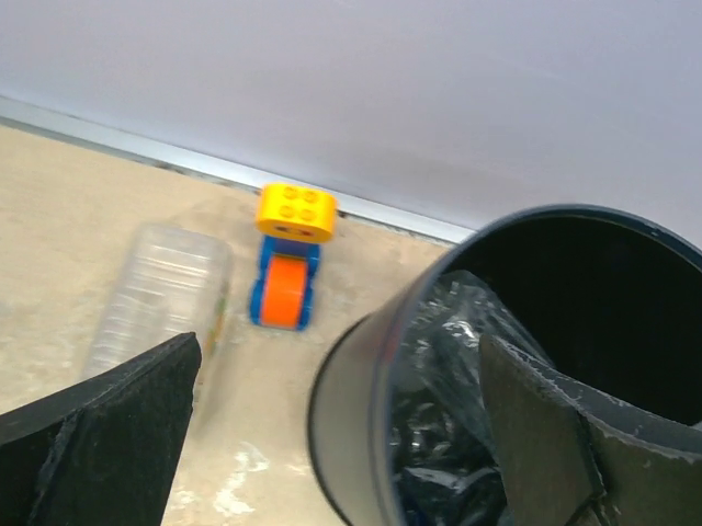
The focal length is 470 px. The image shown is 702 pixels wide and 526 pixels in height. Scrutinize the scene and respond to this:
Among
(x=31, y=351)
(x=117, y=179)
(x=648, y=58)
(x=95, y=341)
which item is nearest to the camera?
(x=648, y=58)

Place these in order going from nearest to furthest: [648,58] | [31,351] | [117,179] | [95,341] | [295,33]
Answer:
[648,58], [295,33], [95,341], [31,351], [117,179]

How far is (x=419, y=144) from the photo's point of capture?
16.19 inches

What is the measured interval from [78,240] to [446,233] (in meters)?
0.366

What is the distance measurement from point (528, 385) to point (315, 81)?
319 mm

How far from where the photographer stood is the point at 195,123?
0.452m

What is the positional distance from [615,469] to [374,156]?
396mm

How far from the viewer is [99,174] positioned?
46.5cm

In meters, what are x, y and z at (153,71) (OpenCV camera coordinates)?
(-0.164, -0.159, 0.395)

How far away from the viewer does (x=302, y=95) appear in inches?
15.19

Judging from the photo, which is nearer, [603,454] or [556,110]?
[603,454]

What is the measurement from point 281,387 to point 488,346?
328mm

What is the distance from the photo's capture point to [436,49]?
0.313m

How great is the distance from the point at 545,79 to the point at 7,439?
13.42 inches

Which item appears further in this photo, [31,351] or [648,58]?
[31,351]

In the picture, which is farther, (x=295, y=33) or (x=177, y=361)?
(x=295, y=33)

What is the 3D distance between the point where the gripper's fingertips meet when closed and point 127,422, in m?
0.065

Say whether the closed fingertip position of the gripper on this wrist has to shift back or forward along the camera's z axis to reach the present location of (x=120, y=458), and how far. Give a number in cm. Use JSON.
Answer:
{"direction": "back", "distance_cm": 5.0}

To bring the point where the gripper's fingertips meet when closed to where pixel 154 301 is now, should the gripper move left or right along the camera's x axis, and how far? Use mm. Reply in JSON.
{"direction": "left", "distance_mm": 147}

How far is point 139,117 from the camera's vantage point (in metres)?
0.461

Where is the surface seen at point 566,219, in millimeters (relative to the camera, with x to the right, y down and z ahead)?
(114, -23, 246)

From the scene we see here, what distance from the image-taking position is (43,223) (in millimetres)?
441

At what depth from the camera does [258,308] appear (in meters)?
0.424

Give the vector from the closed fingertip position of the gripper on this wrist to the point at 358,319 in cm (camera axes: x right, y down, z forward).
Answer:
(1.1, 3.0, 31.6)

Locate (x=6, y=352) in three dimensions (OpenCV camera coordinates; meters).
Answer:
(-0.293, 0.076, 0.404)

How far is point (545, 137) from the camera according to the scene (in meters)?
0.369

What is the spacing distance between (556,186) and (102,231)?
0.425 m
